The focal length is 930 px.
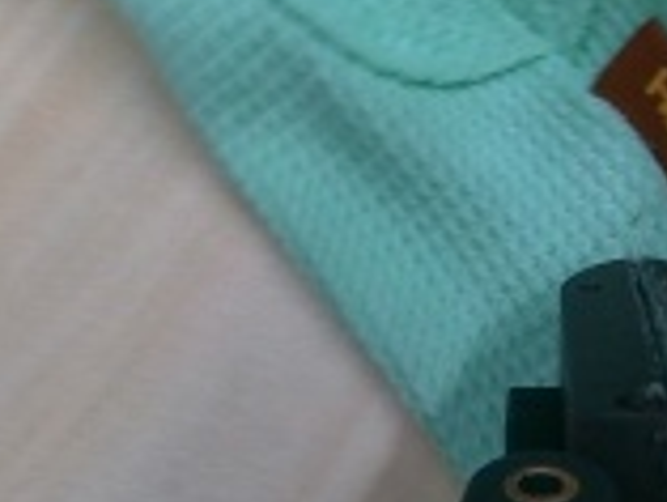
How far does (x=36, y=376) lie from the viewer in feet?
0.407

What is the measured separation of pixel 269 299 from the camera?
12.2cm

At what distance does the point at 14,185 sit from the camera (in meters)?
0.133

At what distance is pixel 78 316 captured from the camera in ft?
0.412

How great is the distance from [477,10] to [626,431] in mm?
57

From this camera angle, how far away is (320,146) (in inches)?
4.08

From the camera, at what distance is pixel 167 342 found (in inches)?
4.81

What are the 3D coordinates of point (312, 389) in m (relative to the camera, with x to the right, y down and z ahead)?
(-0.002, 0.017, 0.117)

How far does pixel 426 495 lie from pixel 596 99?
0.050 metres

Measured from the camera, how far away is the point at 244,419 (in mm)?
117

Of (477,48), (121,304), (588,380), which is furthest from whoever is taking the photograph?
(121,304)

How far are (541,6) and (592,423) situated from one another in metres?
0.054

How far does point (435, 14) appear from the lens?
0.108m

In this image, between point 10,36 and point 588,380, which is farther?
point 10,36

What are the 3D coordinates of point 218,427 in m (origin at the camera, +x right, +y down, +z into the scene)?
(-0.013, 0.021, 0.117)

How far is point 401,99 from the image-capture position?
102mm

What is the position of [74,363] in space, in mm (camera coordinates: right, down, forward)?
(-31, 14, 124)

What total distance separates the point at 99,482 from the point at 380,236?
47mm

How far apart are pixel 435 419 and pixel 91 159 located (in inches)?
2.39

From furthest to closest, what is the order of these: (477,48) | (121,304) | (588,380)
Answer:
1. (121,304)
2. (477,48)
3. (588,380)

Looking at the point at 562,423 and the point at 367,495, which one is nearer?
the point at 562,423

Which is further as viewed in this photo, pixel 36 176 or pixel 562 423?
pixel 36 176
